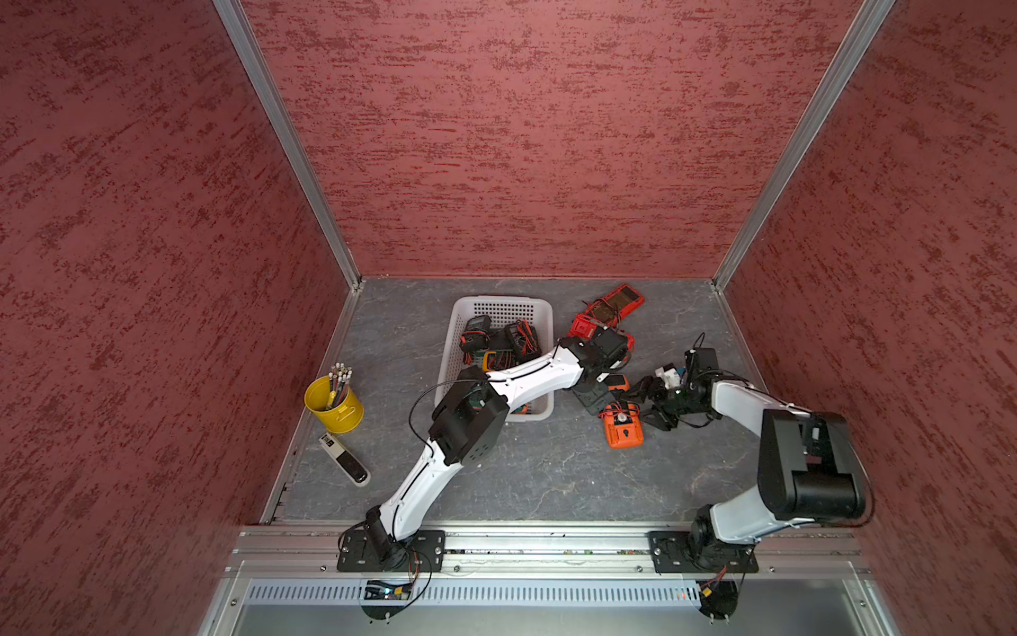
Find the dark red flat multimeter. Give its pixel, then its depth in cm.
(616, 304), 112.8 cm
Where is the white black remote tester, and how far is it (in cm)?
(338, 453), 83.1 cm
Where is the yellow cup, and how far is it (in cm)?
(344, 417), 85.8 cm
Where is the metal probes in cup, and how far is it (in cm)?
(340, 374), 80.9 cm
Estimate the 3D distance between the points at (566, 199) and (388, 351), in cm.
64.4
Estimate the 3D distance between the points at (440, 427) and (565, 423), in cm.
42.4
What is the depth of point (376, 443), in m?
0.898
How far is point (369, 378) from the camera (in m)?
0.998
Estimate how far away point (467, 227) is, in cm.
111.2
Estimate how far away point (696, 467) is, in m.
0.867
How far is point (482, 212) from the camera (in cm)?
107.3
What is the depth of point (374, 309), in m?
1.158
